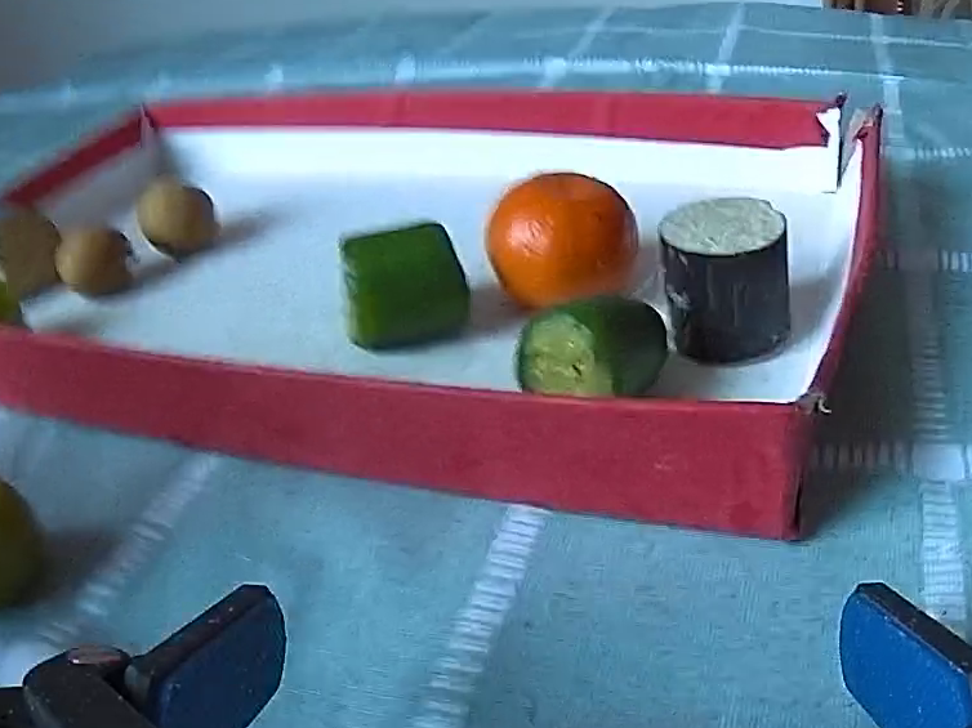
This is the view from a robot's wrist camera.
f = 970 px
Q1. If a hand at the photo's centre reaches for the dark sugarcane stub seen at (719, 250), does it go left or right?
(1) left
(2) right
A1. 2

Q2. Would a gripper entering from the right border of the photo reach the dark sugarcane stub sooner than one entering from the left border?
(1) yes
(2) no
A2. 1

